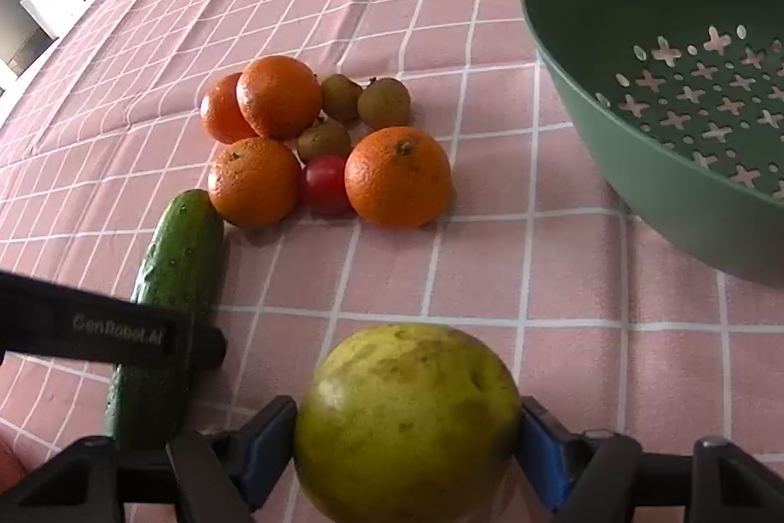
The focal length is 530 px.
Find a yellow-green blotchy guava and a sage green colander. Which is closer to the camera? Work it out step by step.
Yellow-green blotchy guava: pixel (406, 430), depth ≈ 10.6 cm
Sage green colander: pixel (731, 17), depth ≈ 20.7 cm
Depths: 10.6 < 20.7
Answer: yellow-green blotchy guava
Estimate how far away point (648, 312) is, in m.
0.18
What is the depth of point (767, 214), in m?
0.10
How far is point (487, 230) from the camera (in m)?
0.21
